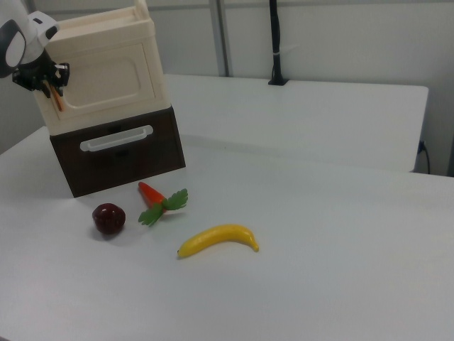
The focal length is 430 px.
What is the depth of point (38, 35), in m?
0.915
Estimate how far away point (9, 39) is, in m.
0.801
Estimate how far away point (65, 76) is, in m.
1.043
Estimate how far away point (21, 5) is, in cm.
84.5
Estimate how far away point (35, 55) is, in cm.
92.8
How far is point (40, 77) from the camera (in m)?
1.033
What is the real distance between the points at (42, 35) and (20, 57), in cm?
10.8
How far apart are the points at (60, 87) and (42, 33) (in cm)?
18.6
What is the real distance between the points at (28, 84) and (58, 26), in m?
0.182
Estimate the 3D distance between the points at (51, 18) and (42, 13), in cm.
2.6
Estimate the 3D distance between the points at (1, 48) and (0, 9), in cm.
7.2
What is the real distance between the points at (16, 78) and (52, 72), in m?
0.085
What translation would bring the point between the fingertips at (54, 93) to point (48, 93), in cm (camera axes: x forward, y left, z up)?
-0.7, 1.4, -0.1
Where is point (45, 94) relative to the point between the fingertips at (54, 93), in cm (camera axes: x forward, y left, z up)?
-2.0, 1.5, -0.7
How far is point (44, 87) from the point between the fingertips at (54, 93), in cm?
3.7
